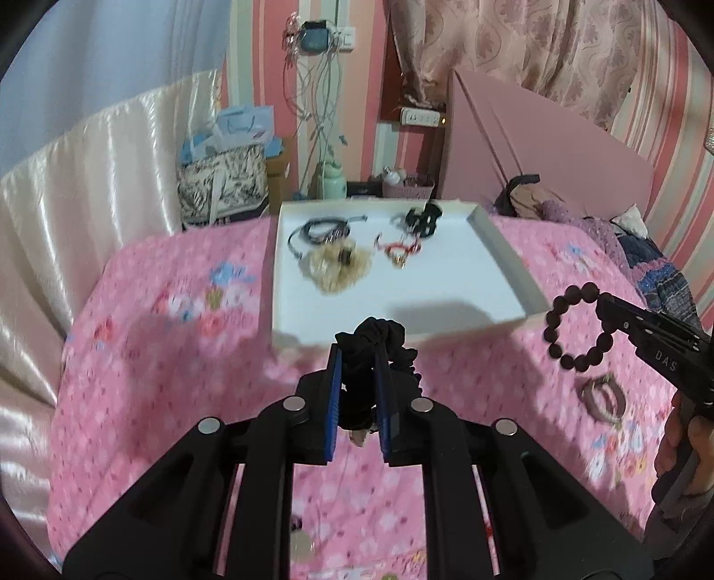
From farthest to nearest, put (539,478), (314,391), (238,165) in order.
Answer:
(238,165) → (314,391) → (539,478)

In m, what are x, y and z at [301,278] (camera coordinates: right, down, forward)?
(-0.067, -0.008, 0.331)

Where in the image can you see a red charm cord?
[399,245]

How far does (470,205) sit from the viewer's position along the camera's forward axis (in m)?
0.432

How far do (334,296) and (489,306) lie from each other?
0.195 m

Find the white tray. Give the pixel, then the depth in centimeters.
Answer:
(504, 263), 37.0 centimeters

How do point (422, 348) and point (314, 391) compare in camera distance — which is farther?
point (422, 348)

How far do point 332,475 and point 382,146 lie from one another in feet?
3.398

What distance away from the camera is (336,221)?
403mm

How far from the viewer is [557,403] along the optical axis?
231 millimetres

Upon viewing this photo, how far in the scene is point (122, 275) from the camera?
0.996 ft

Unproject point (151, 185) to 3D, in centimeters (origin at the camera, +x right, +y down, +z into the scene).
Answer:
(-36.0, -17.4, 36.5)

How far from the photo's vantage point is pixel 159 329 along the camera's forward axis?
0.821 feet

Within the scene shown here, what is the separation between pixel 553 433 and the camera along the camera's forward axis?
8.16 inches

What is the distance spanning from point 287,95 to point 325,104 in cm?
13.5

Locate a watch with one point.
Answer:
(602,394)

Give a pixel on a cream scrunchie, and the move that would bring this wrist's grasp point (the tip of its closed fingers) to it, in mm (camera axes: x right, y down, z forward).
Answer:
(337, 265), offset (-22, -58, 199)

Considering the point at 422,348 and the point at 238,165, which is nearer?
the point at 422,348

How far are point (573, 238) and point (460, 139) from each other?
0.559 m

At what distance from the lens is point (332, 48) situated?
25.32 inches

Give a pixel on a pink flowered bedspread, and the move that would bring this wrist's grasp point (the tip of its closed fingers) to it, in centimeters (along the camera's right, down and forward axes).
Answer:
[178,357], offset (-18.3, 4.0, 10.4)

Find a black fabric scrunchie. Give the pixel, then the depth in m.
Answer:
(379, 333), 0.121 m

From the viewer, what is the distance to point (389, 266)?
35.6cm
